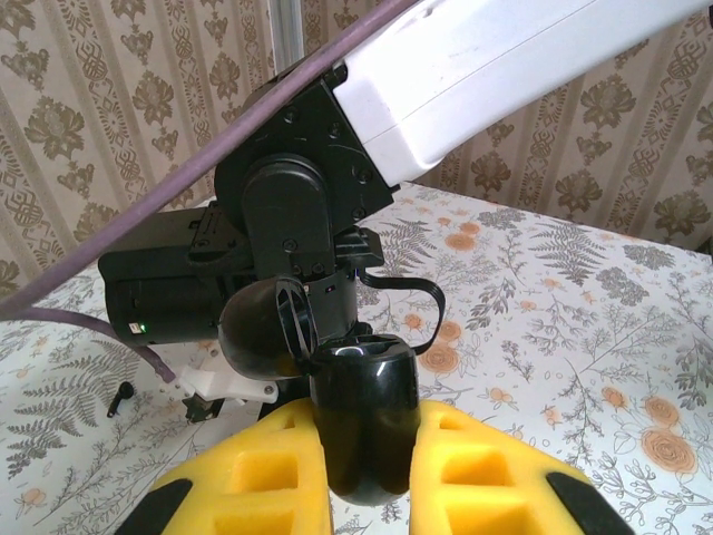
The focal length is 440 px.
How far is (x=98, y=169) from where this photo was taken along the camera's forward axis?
0.571m

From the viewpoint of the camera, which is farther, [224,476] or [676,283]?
[676,283]

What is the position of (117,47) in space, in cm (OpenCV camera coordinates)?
(-31.0, -28.1, 54.7)

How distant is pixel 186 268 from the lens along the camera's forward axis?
21.2 cm

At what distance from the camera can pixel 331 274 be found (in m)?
0.211

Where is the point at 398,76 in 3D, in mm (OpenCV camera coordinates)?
(14, -72, 163)

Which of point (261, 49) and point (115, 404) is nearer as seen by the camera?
point (115, 404)

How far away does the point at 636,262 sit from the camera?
1.847 ft

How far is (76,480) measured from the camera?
13.16 inches

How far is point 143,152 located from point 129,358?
328mm

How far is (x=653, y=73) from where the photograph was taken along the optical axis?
1.822 feet

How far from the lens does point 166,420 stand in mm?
377

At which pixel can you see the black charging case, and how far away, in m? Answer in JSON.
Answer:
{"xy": [362, 412], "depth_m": 0.072}

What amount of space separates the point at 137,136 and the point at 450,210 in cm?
46.8

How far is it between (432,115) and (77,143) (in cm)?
53.8

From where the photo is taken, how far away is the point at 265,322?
77mm

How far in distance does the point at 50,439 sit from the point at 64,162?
0.340m

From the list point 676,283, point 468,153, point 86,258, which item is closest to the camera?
point 86,258
